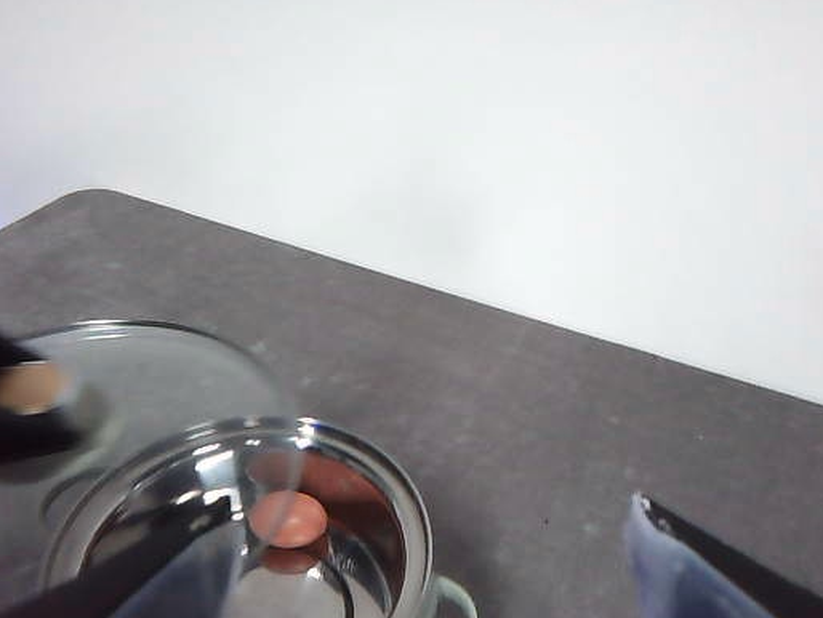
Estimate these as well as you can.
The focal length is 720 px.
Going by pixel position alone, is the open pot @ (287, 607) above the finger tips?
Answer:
No
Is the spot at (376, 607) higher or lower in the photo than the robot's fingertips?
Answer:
Lower
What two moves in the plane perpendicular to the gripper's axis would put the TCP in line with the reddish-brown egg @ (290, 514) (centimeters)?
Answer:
Left 11.1 centimeters; down 23.0 centimeters
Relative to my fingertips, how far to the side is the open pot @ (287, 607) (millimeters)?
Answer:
Left 108 millimeters
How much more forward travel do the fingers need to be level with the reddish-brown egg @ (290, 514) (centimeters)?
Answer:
36.4 centimeters
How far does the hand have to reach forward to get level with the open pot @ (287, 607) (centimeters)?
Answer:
31.9 centimeters
